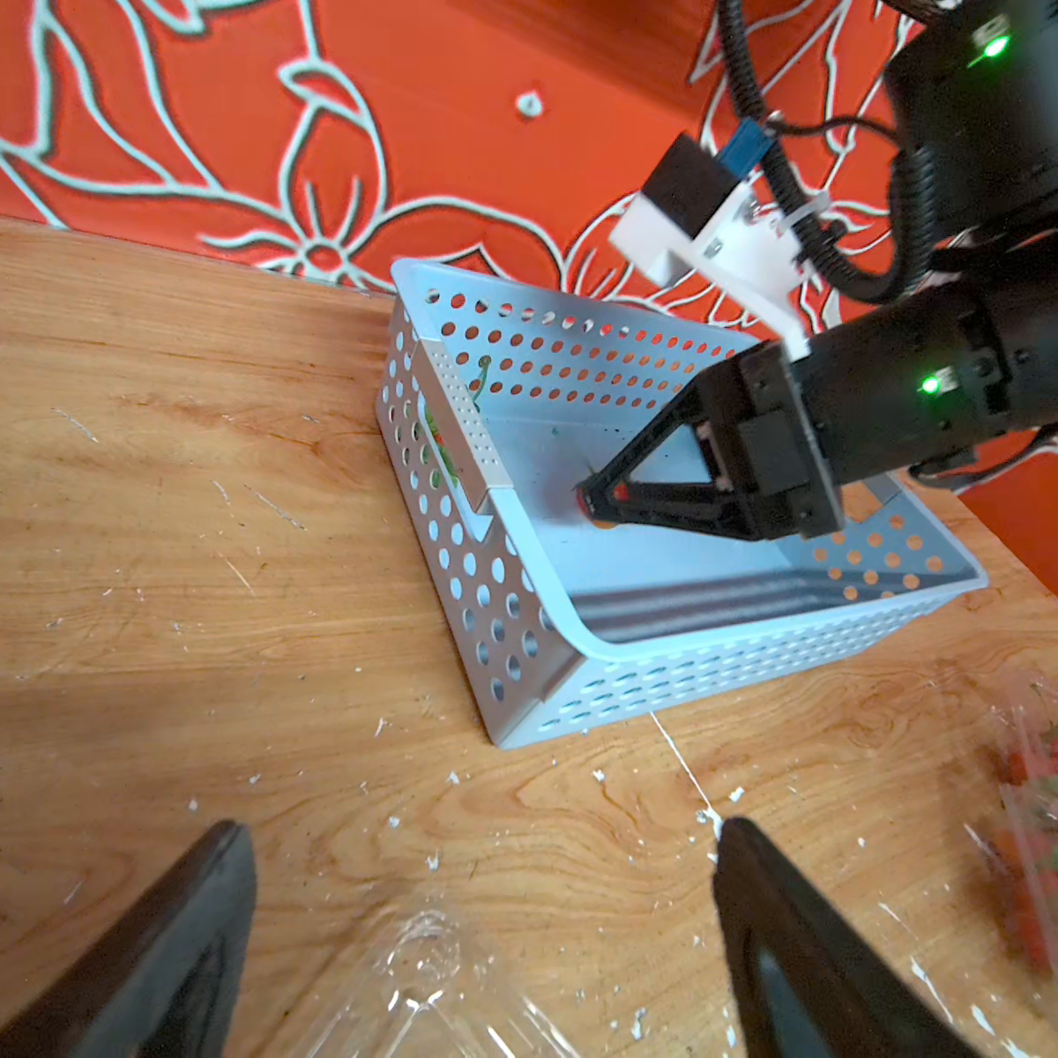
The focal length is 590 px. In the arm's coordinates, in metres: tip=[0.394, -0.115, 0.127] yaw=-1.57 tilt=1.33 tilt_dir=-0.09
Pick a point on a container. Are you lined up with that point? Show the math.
Container: pixel (559, 358)
Going straight down, the gripper lands at: (337, 1002)
Gap right in the picture ≈ 0.068 m
Gap up in the picture ≈ 0.285 m
Picture right, in the arm's axes = (cos(yaw), sin(yaw)) = (cos(-1.57), sin(-1.57)) = (0.001, -1.000)
Picture up, in the arm's axes = (-sin(yaw), cos(yaw)) = (1.000, 0.001)
Move = gap right * picture right + gap up * picture up = 0.068 * (0.001, -1.000) + 0.285 * (1.000, 0.001) = (0.285, -0.068) m
Goal = tip + move = (0.394, -0.115) + (0.285, -0.068) = (0.679, -0.183) m
Distance to move = sqrt(0.285^2 + (-0.068)^2) = 0.293 m
Lined up (within 0.02 m)? 0.293 >= 0.02, so no
